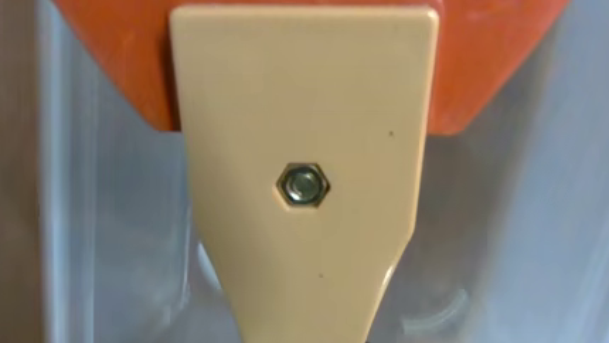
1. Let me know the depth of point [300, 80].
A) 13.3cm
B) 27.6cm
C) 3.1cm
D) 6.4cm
D)
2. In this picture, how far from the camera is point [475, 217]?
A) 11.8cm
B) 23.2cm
B)
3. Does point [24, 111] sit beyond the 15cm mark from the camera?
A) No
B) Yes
B)
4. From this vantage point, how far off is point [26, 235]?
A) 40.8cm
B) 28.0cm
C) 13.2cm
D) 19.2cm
B)
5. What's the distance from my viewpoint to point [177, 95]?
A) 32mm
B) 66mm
B)
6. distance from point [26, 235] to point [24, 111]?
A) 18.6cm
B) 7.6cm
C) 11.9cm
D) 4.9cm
B)
